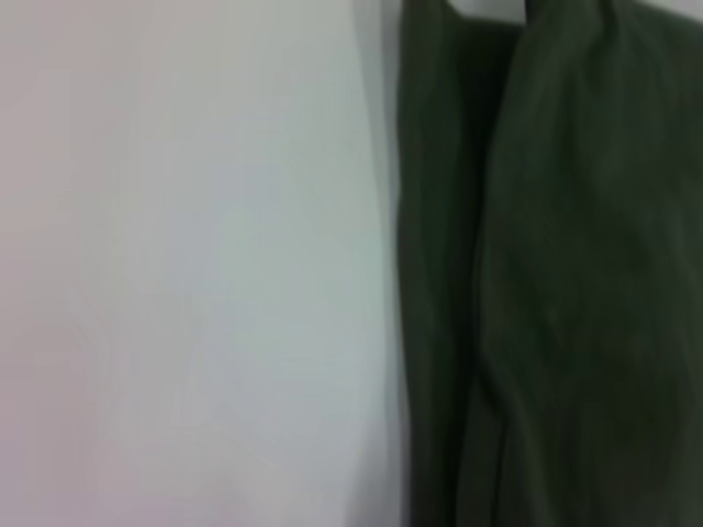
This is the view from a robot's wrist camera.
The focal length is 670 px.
Q1. Camera-to-point (455, 104) range in mm? No need to be exact. Number only.
A1. 219

Q2. From where this photo was taken, how far away is point (471, 209) in mm? No need to be exact. Number only.
A2. 217

Q3. As seen in the photo, which lies farther from the camera: point (101, 68) or point (361, 46)?
A3. point (361, 46)

Q4. Which has the larger depth value, point (80, 377) or point (466, 109)?
A4. point (466, 109)

Q5. Give the depth of point (71, 491) relative to the camera. Give it in mm. No need to be exact. Number only.
A5. 162

